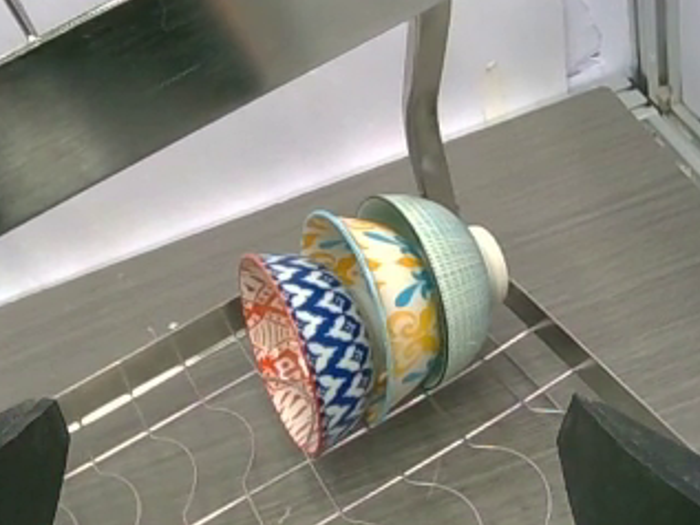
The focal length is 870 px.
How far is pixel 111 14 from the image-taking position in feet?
0.508

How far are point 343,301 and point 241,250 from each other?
0.925ft

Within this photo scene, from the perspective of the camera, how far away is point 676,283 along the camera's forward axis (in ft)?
1.811

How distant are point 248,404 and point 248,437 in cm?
2.8

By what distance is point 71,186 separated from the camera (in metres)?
0.168

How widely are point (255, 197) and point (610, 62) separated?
32.3 centimetres

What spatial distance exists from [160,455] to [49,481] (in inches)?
17.38

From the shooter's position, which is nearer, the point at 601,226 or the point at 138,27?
the point at 138,27

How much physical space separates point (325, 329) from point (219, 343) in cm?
22.2

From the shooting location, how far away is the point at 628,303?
0.550 meters

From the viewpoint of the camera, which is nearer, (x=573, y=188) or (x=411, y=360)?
(x=411, y=360)

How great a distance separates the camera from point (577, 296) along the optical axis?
56.6cm

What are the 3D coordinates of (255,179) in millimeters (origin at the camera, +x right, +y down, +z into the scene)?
(-82, -70, 752)

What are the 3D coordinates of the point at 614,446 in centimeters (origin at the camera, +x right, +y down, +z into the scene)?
(3.8, 2.7, 12.4)

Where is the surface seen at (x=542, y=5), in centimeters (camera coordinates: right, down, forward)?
(15.3, -20.5, 71.2)

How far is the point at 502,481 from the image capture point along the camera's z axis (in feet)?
1.575

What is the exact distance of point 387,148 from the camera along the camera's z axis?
2.491ft

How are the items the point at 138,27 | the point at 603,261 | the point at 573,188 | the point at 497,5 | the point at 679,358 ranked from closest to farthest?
the point at 138,27 < the point at 679,358 < the point at 603,261 < the point at 573,188 < the point at 497,5

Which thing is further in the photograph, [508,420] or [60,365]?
[60,365]

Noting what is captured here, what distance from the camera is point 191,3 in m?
0.160

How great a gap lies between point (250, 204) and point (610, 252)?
0.316m

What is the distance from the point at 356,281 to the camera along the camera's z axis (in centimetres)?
43.8

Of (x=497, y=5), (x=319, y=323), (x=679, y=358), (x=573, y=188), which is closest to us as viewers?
(x=319, y=323)
